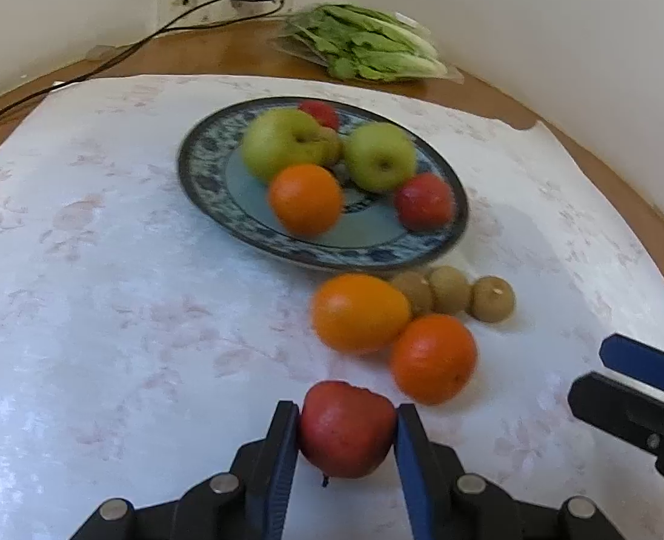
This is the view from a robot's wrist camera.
### depth of the spot at (330, 455)
I need it in cm.
The camera is 9.7 centimeters from the spot at (330, 455).

### Where along the depth axis is the spot at (537, 457), counting from the camera? I need it in cm.
That's 13.7 centimeters.

### Work out how far the spot at (331, 137) is from the spot at (404, 218). I need it in cm.
Around 6.5 centimeters.

### From the spot at (537, 457), how far is the spot at (395, 140)? I need it in cm.
Approximately 18.1 centimeters.

### what depth is the spot at (404, 218) at
I need it in cm.
About 19.6 centimeters.

